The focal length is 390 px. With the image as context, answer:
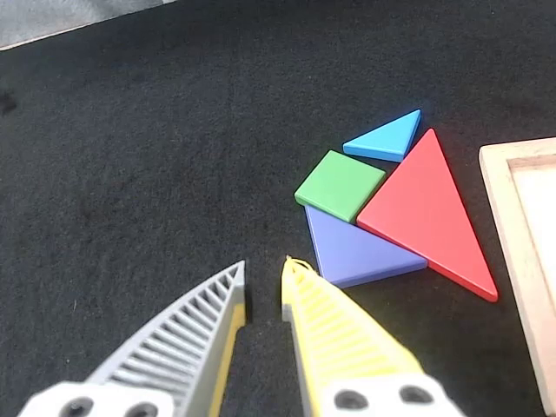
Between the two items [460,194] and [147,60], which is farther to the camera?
[147,60]

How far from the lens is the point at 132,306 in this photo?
0.21 metres

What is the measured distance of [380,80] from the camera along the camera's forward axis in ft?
0.84

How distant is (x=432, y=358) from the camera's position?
6.40 inches

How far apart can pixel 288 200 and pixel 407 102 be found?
0.311 ft

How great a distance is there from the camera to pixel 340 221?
197 mm

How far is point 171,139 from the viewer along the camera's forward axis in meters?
0.28

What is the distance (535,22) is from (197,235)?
0.25 meters

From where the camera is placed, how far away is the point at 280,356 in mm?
180

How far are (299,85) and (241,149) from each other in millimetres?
63

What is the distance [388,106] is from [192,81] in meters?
0.15

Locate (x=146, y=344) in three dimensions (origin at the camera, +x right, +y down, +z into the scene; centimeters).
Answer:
(-2.8, 3.2, 9.0)

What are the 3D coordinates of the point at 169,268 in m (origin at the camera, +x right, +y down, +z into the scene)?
(-0.055, 0.037, 0.222)

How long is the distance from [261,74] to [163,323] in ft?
0.76

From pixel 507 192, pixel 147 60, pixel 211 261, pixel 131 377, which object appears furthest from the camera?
pixel 147 60

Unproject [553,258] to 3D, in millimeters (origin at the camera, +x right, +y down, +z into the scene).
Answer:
(121, 23, 168)

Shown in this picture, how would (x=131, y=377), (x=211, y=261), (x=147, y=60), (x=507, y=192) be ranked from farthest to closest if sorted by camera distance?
(x=147, y=60)
(x=211, y=261)
(x=507, y=192)
(x=131, y=377)

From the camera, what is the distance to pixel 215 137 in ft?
0.88

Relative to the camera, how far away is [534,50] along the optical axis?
234 millimetres

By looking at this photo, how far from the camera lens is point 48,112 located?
1.096 feet

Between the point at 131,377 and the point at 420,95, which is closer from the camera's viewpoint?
the point at 131,377

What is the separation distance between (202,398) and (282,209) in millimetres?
146
